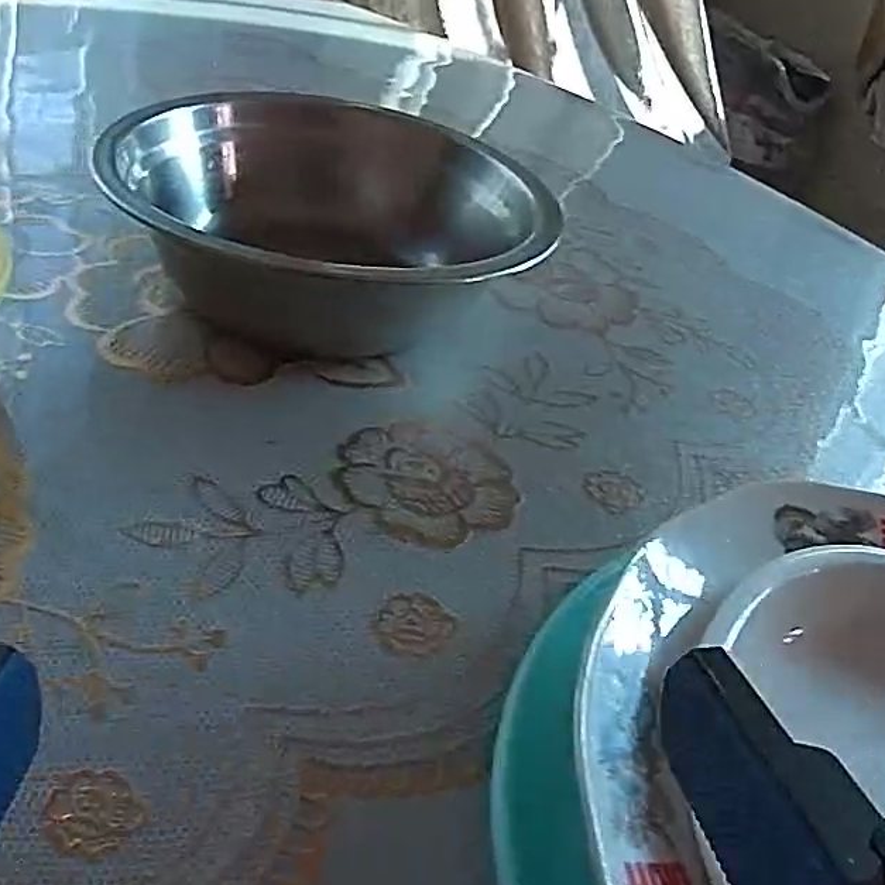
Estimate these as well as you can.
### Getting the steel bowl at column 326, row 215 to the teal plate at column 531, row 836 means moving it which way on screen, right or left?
right

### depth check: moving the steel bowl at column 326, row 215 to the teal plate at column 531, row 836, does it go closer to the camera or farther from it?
closer

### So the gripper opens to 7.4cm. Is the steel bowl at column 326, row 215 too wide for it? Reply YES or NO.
YES

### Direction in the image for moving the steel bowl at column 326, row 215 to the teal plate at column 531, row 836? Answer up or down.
down

